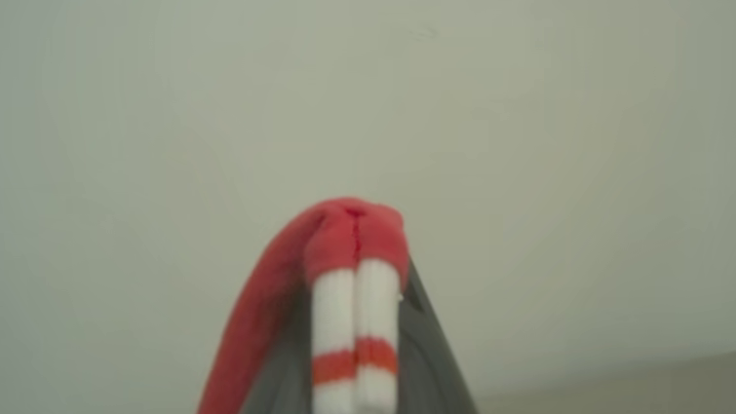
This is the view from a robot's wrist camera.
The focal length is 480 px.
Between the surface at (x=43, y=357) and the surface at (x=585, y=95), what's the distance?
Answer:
Roughly 0.800m
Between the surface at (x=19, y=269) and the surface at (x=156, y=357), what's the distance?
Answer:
Roughly 0.180m
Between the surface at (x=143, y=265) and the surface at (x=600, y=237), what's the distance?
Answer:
Roughly 0.676m
